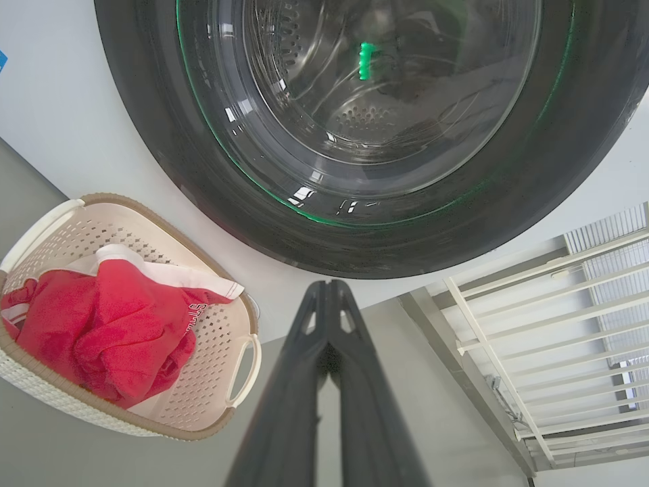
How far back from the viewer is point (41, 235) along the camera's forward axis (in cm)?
31.0

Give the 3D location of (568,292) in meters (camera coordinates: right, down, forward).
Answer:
(0.982, 0.198, 1.303)

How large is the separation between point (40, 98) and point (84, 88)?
69mm

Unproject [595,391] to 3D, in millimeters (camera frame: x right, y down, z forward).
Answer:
(1282, 703, 1518)

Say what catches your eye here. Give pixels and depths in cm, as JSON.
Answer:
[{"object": "white railing", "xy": [570, 325], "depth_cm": 142.4}, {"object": "perforated drum", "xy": [368, 115], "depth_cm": 37.7}]

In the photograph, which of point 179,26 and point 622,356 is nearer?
point 179,26

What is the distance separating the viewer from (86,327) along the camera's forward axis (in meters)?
0.342

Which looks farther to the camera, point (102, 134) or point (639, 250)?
point (639, 250)

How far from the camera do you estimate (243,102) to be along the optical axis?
0.368 m

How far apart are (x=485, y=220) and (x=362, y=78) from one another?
0.677 feet

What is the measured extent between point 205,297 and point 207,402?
13.5 centimetres

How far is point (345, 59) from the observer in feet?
1.172

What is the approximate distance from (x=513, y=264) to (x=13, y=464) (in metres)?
1.480

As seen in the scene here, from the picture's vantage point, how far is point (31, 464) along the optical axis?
33.4 centimetres

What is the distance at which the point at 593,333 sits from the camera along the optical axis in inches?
55.30

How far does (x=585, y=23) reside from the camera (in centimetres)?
24.8

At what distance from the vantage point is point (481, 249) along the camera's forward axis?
0.361 m

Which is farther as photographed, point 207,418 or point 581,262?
point 581,262
